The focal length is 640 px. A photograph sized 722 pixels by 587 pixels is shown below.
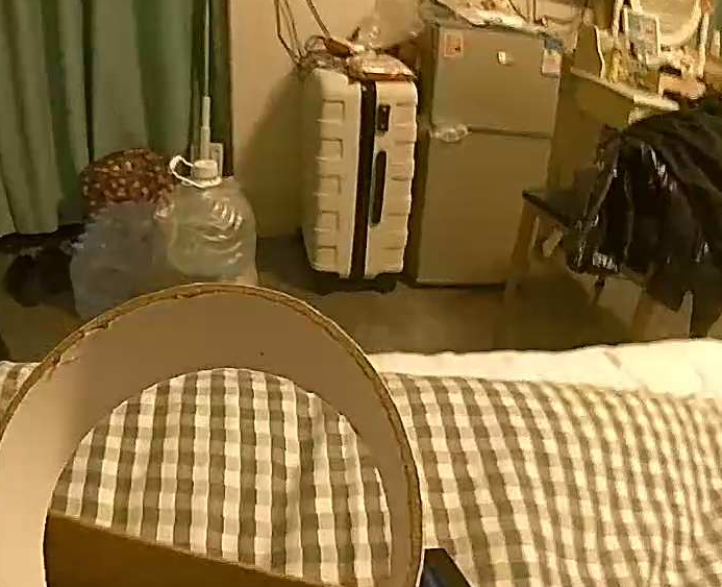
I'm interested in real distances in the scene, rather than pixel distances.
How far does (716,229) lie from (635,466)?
2.779 ft

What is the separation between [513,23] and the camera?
5.329 ft

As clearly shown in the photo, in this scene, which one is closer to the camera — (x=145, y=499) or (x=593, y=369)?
(x=145, y=499)

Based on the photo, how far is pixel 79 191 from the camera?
6.394 ft

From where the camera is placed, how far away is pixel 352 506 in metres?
0.33

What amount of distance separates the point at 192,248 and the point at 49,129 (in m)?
0.84

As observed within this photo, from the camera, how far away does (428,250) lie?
5.956 ft

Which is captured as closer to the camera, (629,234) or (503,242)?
(629,234)

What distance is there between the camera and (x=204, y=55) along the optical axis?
6.070ft

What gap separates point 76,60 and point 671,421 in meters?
1.91

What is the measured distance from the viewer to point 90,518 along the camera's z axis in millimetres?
301

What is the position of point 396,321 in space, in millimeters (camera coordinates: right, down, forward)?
(94, 73, 1711)

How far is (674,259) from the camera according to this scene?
1.11 metres

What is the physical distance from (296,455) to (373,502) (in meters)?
0.06

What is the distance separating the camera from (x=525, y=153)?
1.74 meters

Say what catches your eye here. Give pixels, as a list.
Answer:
- stiff tape ring [201, 553]

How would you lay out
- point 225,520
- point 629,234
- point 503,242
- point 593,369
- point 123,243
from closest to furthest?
point 225,520 < point 593,369 < point 629,234 < point 123,243 < point 503,242

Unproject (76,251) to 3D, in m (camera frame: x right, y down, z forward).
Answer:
(-0.733, -0.122, 1.565)
